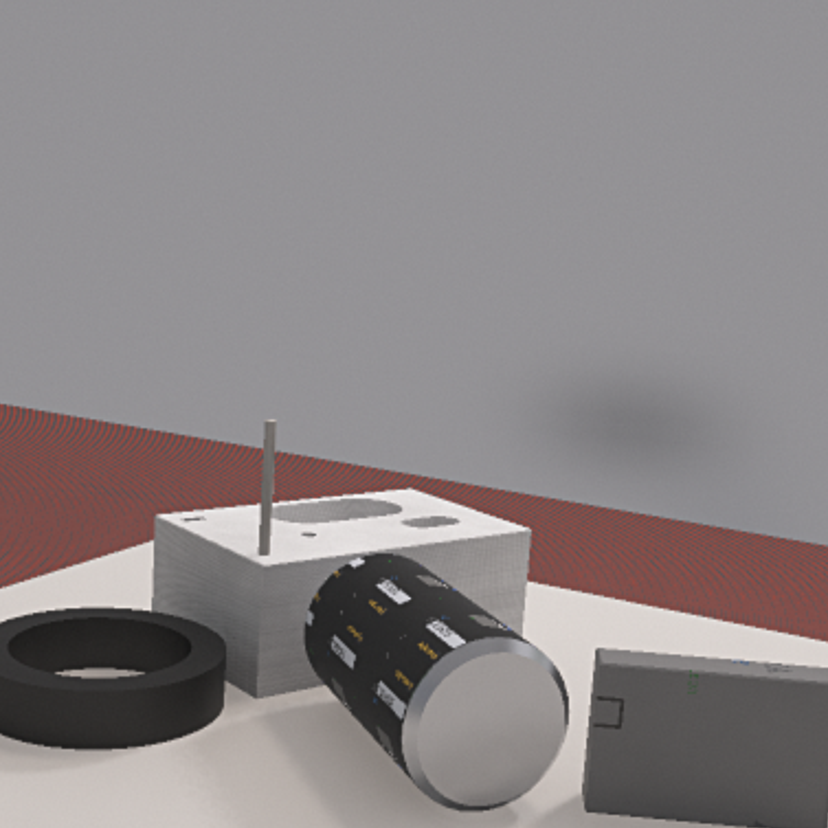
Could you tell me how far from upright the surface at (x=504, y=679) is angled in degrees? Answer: 0°
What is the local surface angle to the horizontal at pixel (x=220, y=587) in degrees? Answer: 90°
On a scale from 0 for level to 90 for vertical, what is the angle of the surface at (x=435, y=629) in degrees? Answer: 24°
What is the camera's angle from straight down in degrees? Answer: 81°
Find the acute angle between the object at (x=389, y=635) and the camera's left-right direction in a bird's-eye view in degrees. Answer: 68°
